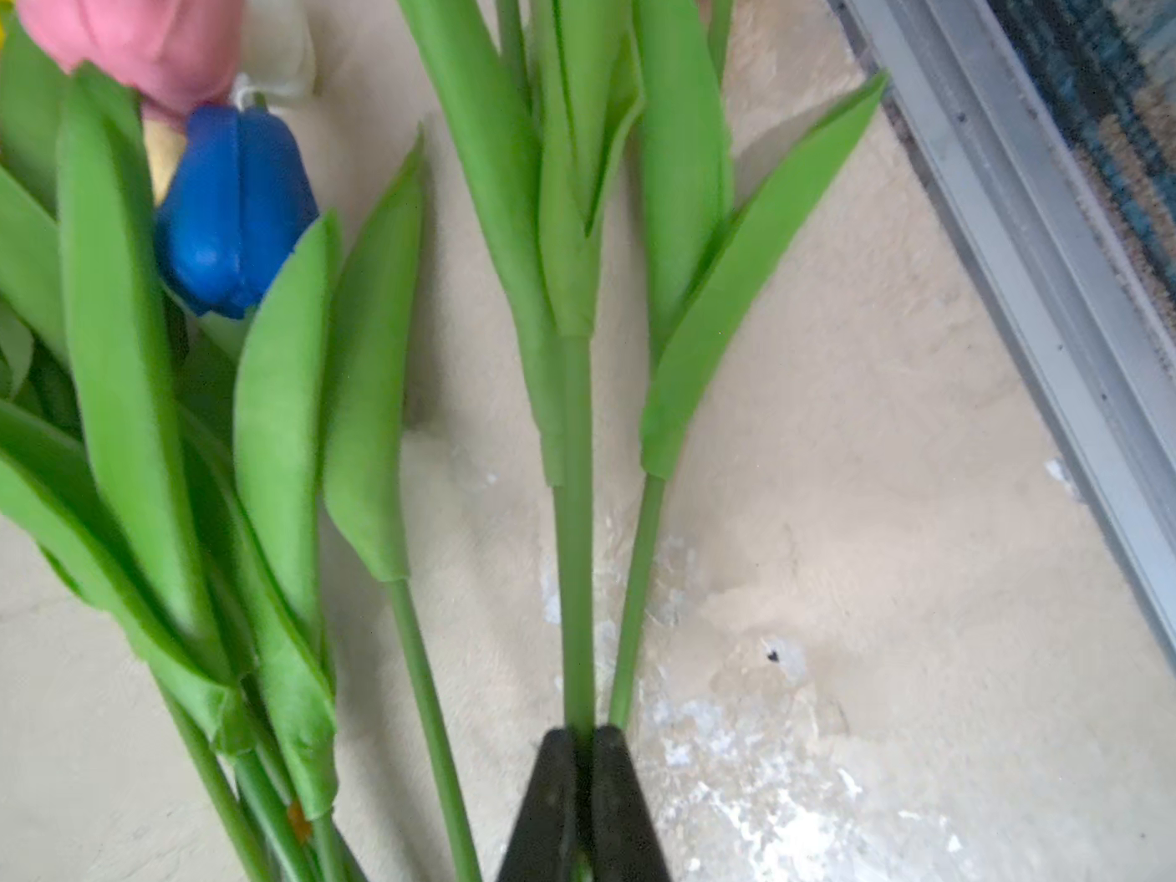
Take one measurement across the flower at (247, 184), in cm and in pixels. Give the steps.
True span ≈ 4.4 cm
Opposite edges: (206, 311), (271, 114)
Apparent span = √((271 − 206)² + (311 − 114)²) = 207 px
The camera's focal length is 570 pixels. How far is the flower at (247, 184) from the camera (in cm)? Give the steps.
Distance = focal length × true span / apparent span = 570 × 4.4 / 207 = 12.1 cm
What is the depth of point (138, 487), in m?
0.109
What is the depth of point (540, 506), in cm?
15.0
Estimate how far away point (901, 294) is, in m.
0.139
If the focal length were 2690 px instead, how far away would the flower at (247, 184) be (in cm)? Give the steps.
Distance = focal length × true span / apparent span = 2690 × 4.4 / 207 = 57.2 cm
